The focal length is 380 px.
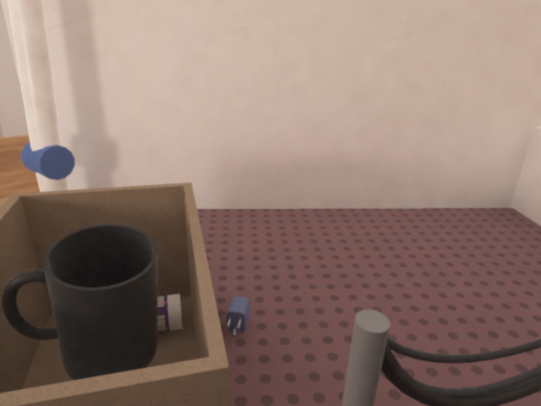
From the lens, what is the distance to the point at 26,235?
0.44 metres

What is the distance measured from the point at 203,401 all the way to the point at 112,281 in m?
0.19

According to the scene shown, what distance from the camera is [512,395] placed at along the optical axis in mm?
271

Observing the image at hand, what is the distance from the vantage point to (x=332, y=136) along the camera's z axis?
0.78m

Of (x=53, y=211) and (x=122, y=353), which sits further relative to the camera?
(x=53, y=211)

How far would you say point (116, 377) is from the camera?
211mm

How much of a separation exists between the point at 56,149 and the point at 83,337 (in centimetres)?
43.6

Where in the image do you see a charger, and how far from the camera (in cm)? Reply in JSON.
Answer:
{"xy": [237, 315], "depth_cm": 47.2}

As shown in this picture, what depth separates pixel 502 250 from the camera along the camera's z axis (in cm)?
69.2

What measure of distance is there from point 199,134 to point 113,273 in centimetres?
44.1

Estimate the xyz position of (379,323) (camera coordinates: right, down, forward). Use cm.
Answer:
(5.4, 6.0, 19.0)

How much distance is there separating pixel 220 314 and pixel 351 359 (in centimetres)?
33.9

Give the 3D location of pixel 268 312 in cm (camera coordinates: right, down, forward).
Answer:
(-0.3, 14.9, 51.9)

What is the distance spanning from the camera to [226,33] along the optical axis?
2.254 ft

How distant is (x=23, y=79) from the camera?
0.59 meters

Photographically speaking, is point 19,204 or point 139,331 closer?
point 139,331

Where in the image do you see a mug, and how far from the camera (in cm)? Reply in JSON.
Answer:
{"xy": [101, 314], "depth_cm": 28.6}

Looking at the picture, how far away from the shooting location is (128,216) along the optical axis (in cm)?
47.0
